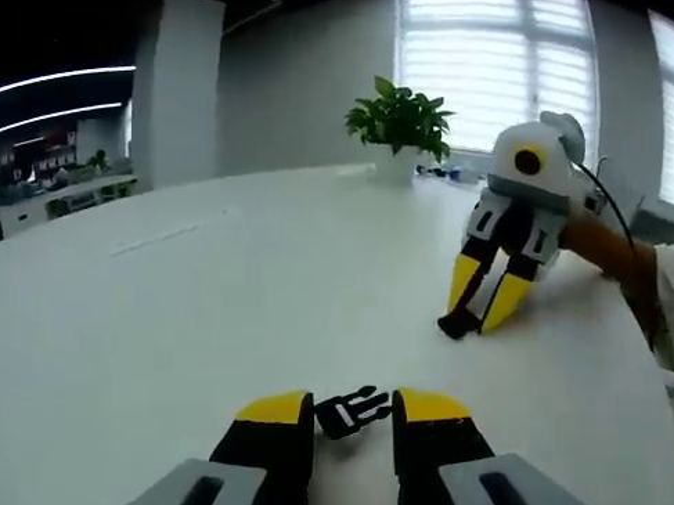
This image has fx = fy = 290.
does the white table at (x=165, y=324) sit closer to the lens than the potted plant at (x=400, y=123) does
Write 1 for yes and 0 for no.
1

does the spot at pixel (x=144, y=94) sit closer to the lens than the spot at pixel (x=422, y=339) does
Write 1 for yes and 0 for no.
0

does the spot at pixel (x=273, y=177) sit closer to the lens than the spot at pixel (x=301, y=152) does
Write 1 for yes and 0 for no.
1

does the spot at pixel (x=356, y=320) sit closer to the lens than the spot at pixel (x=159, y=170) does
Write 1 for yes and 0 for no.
1

